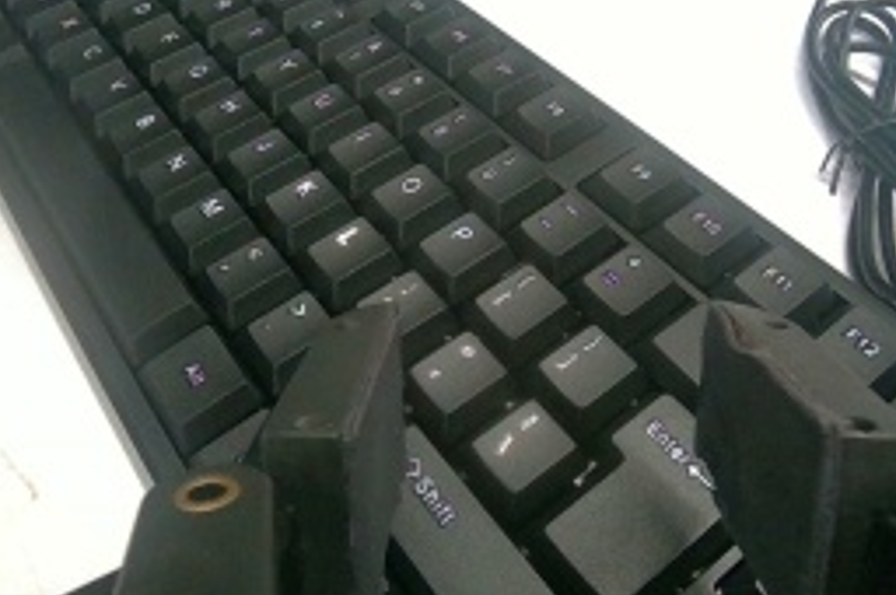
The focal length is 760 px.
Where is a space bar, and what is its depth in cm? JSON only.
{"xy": [138, 292], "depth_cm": 15.6}
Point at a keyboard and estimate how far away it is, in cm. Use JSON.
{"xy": [281, 148], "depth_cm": 17.6}
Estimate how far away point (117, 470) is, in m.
0.15
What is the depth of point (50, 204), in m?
0.17
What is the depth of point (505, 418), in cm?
13.3
